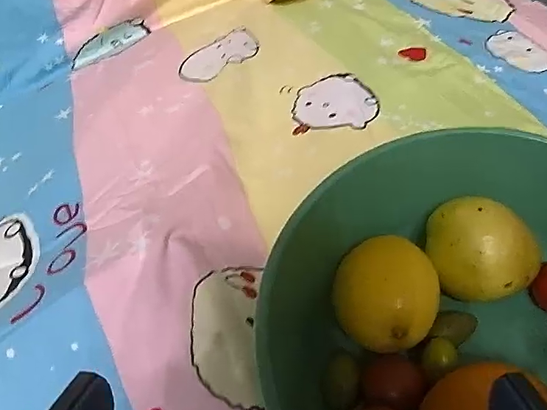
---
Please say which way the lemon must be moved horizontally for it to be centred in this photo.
Left
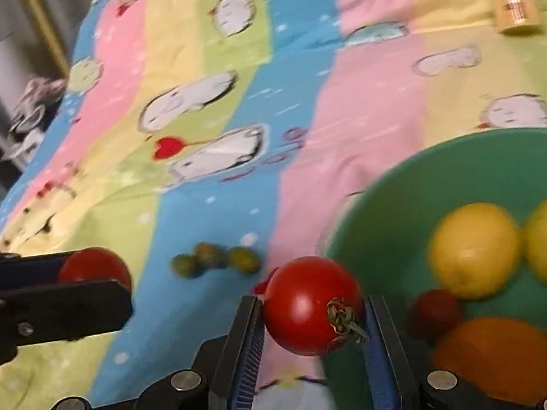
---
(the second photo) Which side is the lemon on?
Right
